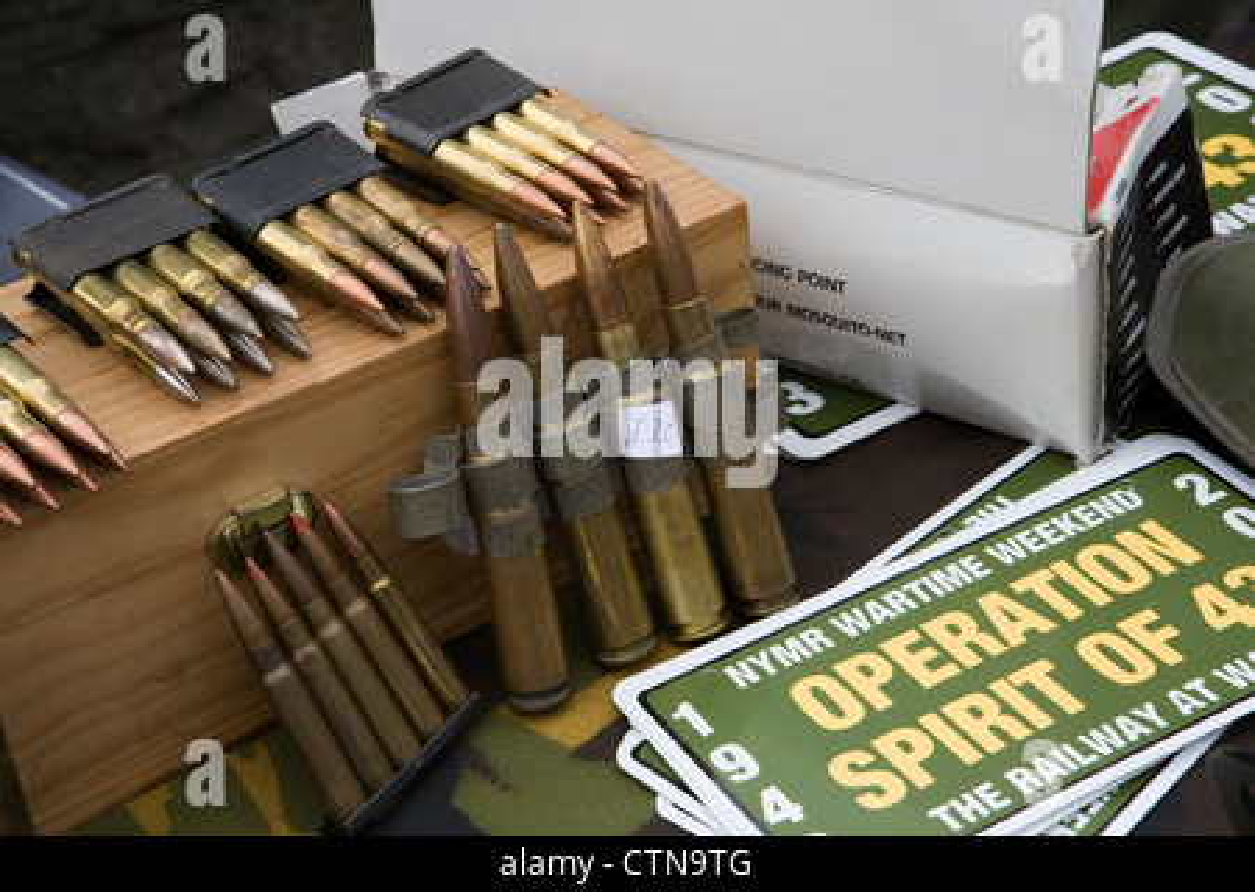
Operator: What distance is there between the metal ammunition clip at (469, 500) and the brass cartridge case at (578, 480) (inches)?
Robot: About 1.3 inches
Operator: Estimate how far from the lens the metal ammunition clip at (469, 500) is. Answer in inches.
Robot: About 28.3 inches
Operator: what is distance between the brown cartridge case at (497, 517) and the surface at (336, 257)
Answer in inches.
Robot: About 3.7 inches
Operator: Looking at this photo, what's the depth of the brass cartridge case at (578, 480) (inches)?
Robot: About 28.6 inches
